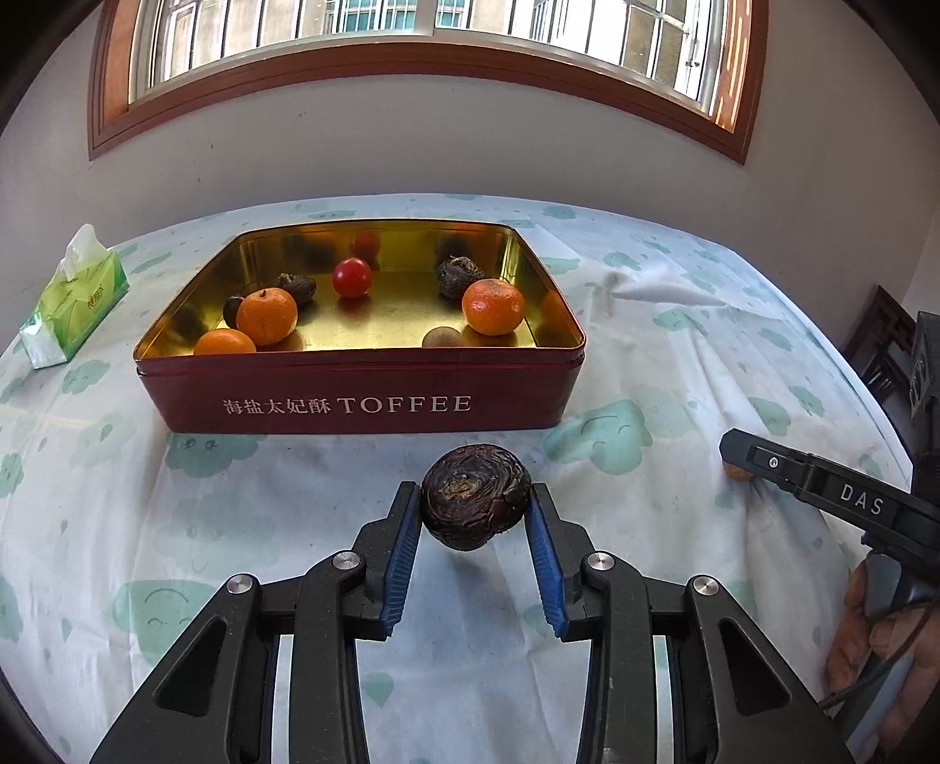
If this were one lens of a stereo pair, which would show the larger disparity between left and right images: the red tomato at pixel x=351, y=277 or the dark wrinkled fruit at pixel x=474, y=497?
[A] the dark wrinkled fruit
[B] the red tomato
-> A
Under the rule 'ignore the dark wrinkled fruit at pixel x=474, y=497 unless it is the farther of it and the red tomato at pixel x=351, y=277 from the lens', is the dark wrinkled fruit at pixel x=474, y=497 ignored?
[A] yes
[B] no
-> A
